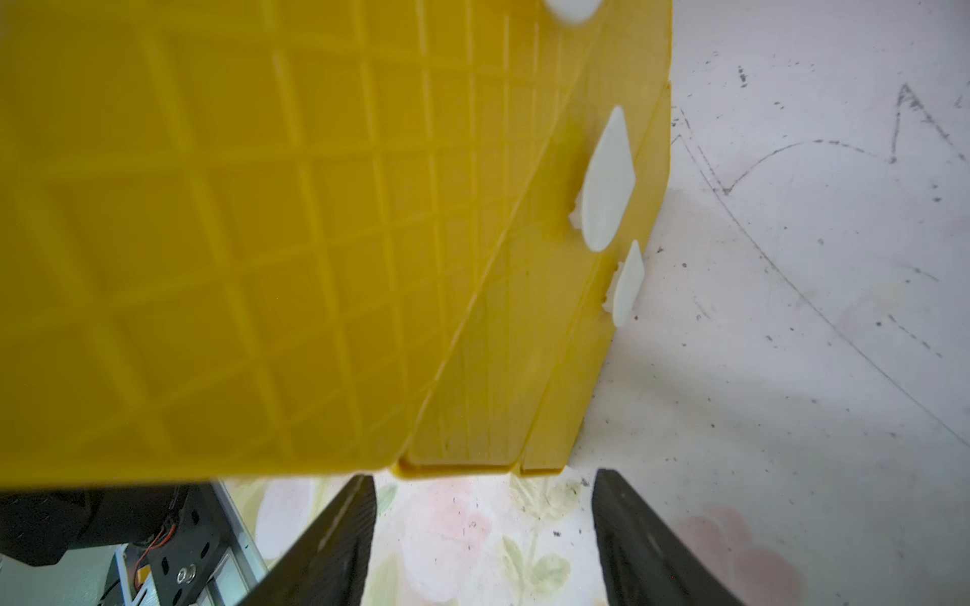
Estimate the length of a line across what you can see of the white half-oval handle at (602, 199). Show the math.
Physical size ≈ 3.8 cm
Opposite edges: (586, 243), (627, 133)
Size in the image = √((627 - 586)² + (243 - 133)²) = 117 px
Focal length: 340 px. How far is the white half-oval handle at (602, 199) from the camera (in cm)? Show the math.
Distance = focal length · physical size / size in the image = 340 · 3.8 / 117 = 11.0 cm
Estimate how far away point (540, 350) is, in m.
0.115
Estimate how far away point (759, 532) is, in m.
0.148
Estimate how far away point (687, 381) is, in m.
0.181
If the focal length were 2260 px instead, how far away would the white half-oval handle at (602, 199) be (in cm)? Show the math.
Distance = focal length · physical size / size in the image = 2260 · 3.8 / 117 = 73.4 cm
